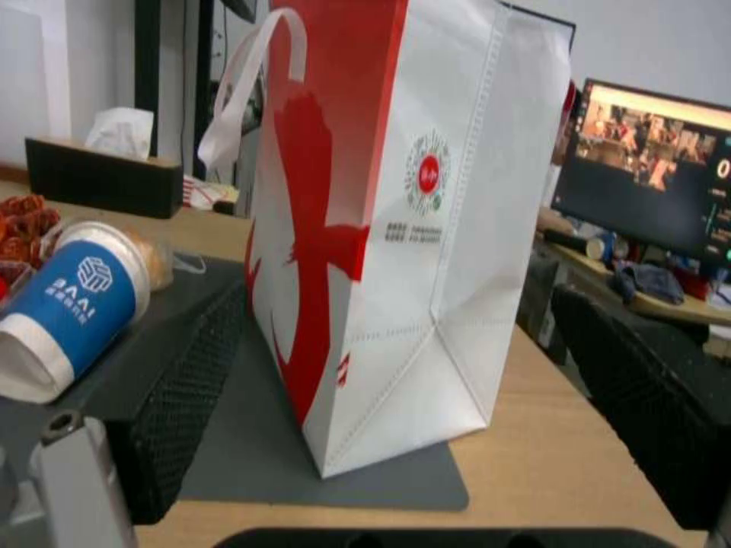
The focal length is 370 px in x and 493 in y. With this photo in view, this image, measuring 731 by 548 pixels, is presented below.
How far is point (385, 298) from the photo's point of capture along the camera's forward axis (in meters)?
0.255

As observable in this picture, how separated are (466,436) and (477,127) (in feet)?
0.773

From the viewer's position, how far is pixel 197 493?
0.262 meters

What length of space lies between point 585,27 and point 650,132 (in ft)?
6.360

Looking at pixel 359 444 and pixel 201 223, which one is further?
pixel 201 223

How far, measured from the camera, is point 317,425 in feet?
0.925

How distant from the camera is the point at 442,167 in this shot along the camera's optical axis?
0.249 metres

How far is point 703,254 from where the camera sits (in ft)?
3.666

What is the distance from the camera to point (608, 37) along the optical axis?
266.2 centimetres

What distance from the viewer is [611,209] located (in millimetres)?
1204

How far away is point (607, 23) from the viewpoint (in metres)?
2.637

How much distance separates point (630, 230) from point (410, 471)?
122.0cm

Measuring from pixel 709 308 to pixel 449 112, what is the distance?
4.470ft

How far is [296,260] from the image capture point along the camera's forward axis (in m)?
0.302

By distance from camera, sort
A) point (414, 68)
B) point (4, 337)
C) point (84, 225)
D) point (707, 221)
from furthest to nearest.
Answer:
point (707, 221)
point (84, 225)
point (4, 337)
point (414, 68)

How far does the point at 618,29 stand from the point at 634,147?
6.816 feet

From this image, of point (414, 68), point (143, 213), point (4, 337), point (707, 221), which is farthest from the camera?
point (707, 221)

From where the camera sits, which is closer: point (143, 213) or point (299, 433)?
point (299, 433)

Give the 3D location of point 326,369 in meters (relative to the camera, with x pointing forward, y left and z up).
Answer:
(0.268, 0.029, -0.051)

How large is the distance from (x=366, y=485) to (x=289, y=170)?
205mm

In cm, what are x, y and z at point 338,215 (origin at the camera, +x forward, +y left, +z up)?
(25.0, 1.9, 3.1)

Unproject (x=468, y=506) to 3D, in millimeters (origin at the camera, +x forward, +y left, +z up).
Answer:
(302, -85, -143)
